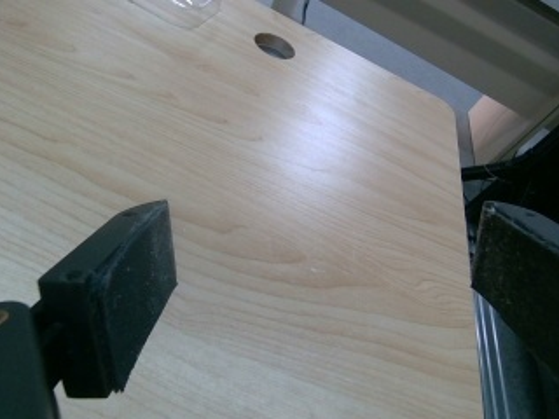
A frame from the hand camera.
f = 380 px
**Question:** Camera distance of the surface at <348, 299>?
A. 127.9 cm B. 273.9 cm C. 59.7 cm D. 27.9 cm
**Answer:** D.

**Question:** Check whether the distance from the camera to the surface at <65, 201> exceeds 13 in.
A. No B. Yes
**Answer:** A.

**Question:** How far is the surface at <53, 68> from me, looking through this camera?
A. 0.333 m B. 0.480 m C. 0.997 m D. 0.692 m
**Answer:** A.

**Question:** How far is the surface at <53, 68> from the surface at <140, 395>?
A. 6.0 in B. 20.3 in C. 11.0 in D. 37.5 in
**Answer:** C.

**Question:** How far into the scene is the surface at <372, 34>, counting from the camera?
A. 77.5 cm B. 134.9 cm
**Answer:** B.

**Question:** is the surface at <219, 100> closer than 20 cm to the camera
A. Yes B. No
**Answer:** B.

